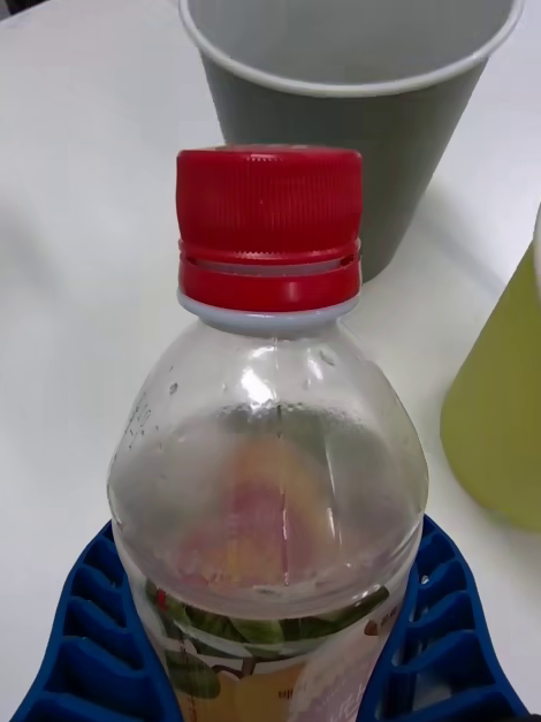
I'm trying to tell which is farther from the camera, the spot at pixel column 210, row 69 or the spot at pixel column 417, row 32.
the spot at pixel column 417, row 32
The spot at pixel column 20, row 165 and the spot at pixel column 470, row 378: distance? In mm, please.
554 mm
The spot at pixel column 20, row 165 or the spot at pixel column 68, row 409: which one is farther away from the camera?
the spot at pixel column 20, row 165
For this image, determine the depth of the spot at pixel column 493, row 506. In mm, please.
346 mm
Need depth of the spot at pixel column 429, row 154 from the camera. In mm, please.
310 mm
what depth is the spot at pixel column 470, row 378 at
In mm, please.
307 mm
distance the spot at pixel column 68, row 409 and the spot at pixel column 417, row 32
In mm, please.
428 mm
